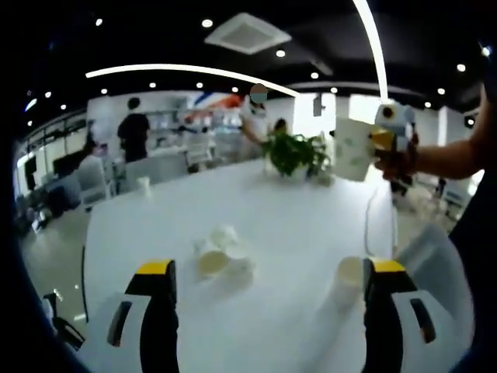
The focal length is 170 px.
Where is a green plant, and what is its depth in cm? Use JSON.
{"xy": [290, 151], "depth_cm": 80.0}
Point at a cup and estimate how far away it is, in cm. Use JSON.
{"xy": [354, 148], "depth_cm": 18.1}
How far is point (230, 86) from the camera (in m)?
5.092
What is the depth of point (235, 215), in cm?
58.5
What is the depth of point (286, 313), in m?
0.242
